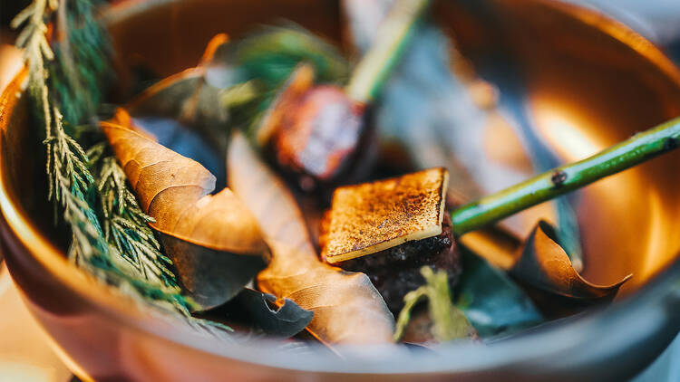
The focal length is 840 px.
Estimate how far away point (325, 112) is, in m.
0.245
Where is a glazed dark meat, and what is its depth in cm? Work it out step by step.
Pixel: (409, 264)
Endpoints: (344, 269), (457, 248)
Size in pixels = sqrt((457 - 344)^2 + (269 - 248)^2) = 115 px
Real size ≈ 2.6 cm
Depth = focal length * real size / size in pixels = 840 * 2.6 / 115 = 19.0 cm
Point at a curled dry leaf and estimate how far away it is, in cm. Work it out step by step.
Pixel: (302, 263)
Endpoints: (229, 146), (365, 341)
Size in pixels = sqrt((365 - 229)^2 + (341 - 146)^2) = 238 px
Real size ≈ 5.6 cm
Depth = focal length * real size / size in pixels = 840 * 5.6 / 238 = 19.8 cm
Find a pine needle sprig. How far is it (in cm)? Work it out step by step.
Pixel: (128, 220)
Endpoints: (92, 148), (164, 285)
Size in pixels = sqrt((164 - 92)^2 + (285 - 148)^2) = 155 px
Real size ≈ 3.4 cm
Depth = focal length * real size / size in pixels = 840 * 3.4 / 155 = 18.4 cm
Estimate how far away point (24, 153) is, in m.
0.193
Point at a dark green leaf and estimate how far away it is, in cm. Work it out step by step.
Pixel: (492, 299)
Endpoints: (461, 253), (524, 328)
Size in pixels = sqrt((524 - 461)^2 + (328 - 253)^2) = 98 px
Real size ≈ 2.5 cm
Depth = focal length * real size / size in pixels = 840 * 2.5 / 98 = 21.4 cm
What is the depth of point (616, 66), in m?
0.254
